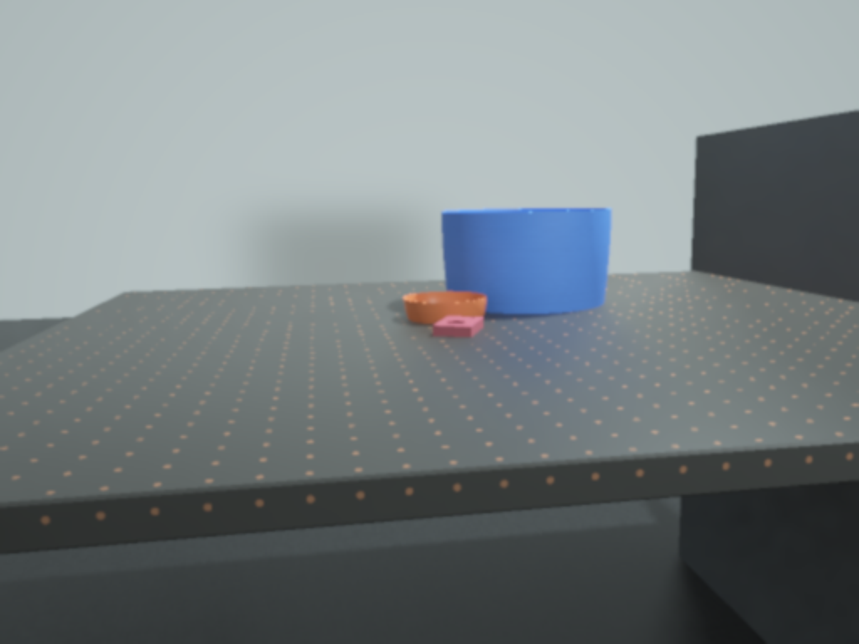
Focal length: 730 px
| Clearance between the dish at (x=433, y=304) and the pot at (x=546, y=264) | 1.0 cm |
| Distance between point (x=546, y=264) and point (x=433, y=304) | 17.0 cm |
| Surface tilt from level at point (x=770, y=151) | 90° |
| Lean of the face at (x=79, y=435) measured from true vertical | 90° |
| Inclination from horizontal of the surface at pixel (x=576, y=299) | 84° |
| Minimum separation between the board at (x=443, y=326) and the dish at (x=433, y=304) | 1.0 cm |
